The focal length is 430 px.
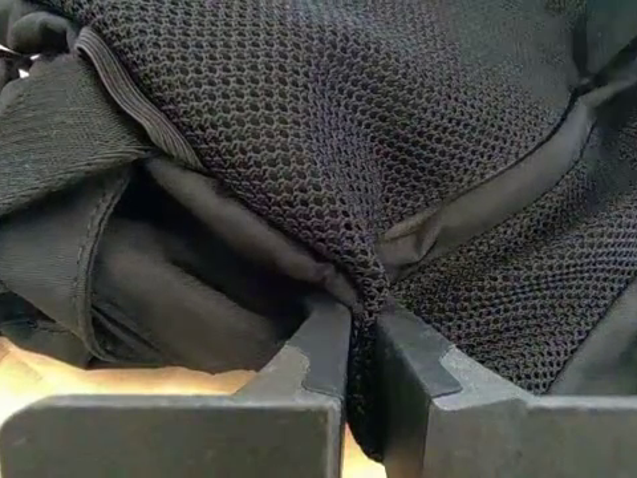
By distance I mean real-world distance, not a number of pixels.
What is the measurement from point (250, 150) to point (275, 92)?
1.5 cm

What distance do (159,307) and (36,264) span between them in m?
0.030

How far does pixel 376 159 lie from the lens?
0.367 ft

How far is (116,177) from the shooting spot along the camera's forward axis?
9.7 cm

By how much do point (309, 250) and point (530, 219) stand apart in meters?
0.072

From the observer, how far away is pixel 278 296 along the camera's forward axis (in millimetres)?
103

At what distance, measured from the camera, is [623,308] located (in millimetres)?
128

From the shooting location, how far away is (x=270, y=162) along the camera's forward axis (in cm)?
9.0

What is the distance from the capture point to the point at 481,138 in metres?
0.121

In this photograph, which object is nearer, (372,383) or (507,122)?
(372,383)

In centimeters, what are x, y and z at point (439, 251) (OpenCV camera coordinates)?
(3.3, 0.3, 11.8)

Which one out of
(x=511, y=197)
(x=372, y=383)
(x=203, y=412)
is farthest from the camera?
(x=511, y=197)

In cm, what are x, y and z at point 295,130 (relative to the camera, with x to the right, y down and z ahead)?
(-0.5, -2.3, 9.3)

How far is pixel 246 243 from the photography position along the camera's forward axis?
0.308 feet

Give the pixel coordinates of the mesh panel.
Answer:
(366, 295)

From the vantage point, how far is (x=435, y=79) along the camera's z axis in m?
0.120

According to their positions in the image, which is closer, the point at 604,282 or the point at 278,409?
the point at 278,409
